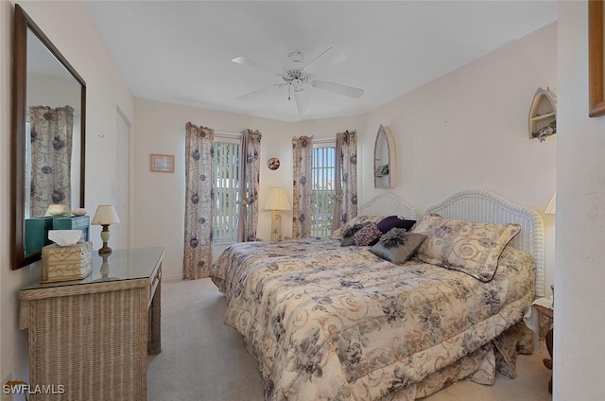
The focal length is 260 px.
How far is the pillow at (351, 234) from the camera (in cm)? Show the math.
Endpoints: (341, 246), (369, 222)
Physical size ≈ 44.1 cm
Apparent size = √((369 - 341)² + (246 - 222)²) = 37 px
Distance from the camera = focal length · physical size / apparent size = 260 · 44.1 / 37 = 309.9 cm
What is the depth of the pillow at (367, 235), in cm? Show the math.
Endpoints: (355, 245), (377, 228)
Physical size ≈ 31.5 cm
Apparent size = √((377 - 355)² + (245 - 228)²) = 28 px
Distance from the camera = focal length · physical size / apparent size = 260 · 31.5 / 28 = 292.5 cm
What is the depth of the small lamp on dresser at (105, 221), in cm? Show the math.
Endpoints: (112, 205), (99, 253)
Physical size ≈ 35.5 cm
Apparent size = √((112 - 99)² + (253 - 205)²) = 50 px
Distance from the camera = focal length · physical size / apparent size = 260 · 35.5 / 50 = 184.6 cm
